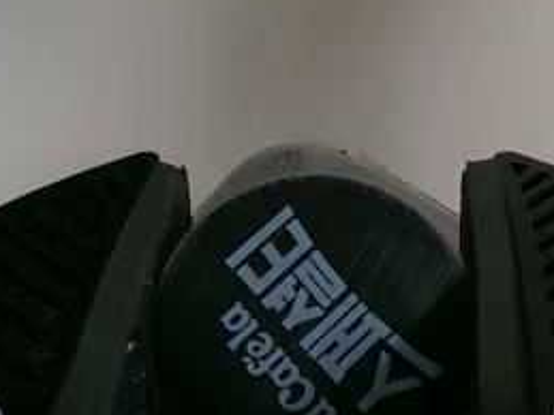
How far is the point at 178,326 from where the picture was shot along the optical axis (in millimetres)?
102

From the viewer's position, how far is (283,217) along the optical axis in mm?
101

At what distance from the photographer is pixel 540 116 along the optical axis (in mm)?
271

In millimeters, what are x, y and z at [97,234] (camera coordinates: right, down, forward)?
(-22, 3, 108)

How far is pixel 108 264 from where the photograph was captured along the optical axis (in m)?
0.102

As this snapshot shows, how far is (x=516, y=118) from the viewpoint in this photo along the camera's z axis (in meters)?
0.272

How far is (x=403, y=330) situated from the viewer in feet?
0.324

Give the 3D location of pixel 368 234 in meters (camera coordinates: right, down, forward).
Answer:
(0.011, 0.003, 0.100)

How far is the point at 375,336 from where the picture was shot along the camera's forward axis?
3.88 inches

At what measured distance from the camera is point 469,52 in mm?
278

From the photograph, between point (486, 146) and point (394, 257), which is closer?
point (394, 257)

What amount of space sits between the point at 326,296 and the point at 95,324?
0.083 feet

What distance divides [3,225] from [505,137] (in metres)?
0.197

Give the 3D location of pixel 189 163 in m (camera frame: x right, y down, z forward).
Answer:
(-0.028, -0.015, 0.278)

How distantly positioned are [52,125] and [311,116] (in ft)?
0.279

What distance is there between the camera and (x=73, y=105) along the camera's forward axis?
0.285 meters

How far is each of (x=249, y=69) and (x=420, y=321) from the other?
0.196 m

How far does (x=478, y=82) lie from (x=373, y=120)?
3.8cm
